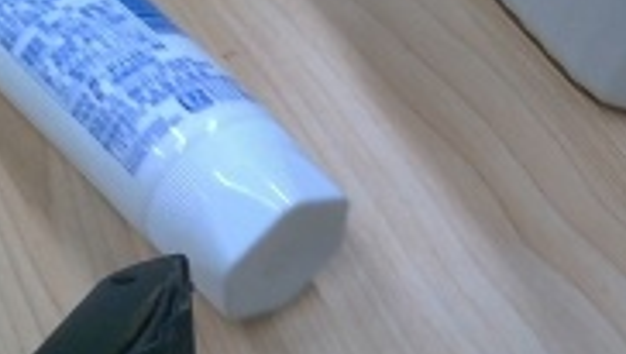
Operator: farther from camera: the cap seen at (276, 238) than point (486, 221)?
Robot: no
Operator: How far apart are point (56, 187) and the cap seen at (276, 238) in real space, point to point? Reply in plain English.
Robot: Measured in 3D, the distance from point (56, 187) to the cap seen at (276, 238) is 6.7 centimetres.
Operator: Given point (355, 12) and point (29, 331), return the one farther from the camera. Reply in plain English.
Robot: In terms of distance to the camera, between point (355, 12) and point (29, 331) the larger belongs to point (355, 12).
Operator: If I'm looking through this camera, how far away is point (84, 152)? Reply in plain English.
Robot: Point (84, 152) is at a depth of 17.1 centimetres.
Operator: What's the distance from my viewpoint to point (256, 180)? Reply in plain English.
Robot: As far as I can tell, point (256, 180) is 15.5 centimetres from the camera.
